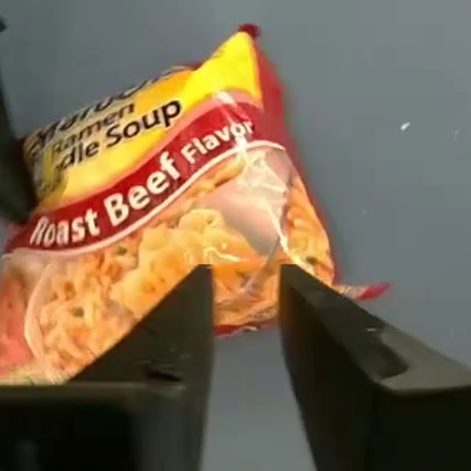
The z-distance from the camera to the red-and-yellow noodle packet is 14.6 cm.
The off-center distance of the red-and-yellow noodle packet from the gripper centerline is 2.2 cm to the left.
